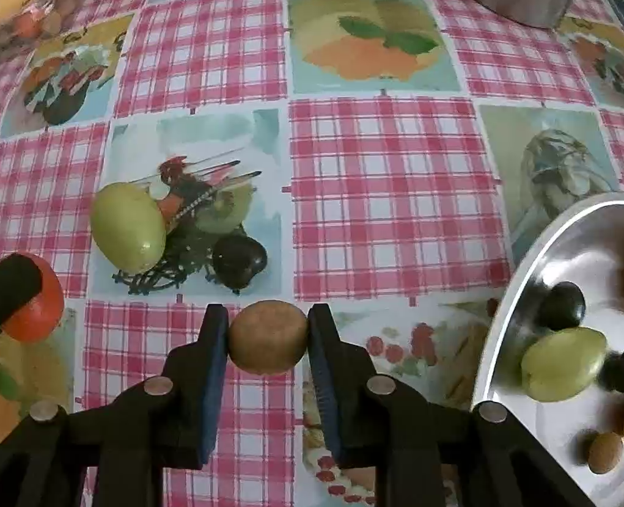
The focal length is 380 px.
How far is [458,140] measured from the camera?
209mm

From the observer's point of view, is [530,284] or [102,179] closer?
[530,284]

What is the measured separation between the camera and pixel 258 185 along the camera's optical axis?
0.203 m

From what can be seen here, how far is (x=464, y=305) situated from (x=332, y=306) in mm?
71

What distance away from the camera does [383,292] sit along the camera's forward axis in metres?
0.189

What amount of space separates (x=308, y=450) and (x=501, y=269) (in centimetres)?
13.9

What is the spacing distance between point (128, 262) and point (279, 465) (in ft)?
0.417

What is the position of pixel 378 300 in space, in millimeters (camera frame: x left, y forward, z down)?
(-34, 188, 24)

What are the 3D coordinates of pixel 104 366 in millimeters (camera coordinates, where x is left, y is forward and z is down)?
(113, 179, 66)

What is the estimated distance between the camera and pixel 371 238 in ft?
0.642

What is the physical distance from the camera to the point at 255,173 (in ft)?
0.673

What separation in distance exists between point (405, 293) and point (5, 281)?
17.8 cm

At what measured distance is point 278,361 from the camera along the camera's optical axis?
106 mm

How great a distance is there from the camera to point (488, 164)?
20.5 centimetres

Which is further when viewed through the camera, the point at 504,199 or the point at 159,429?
the point at 504,199

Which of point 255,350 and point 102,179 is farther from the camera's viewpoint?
point 102,179

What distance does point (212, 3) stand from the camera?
240 mm
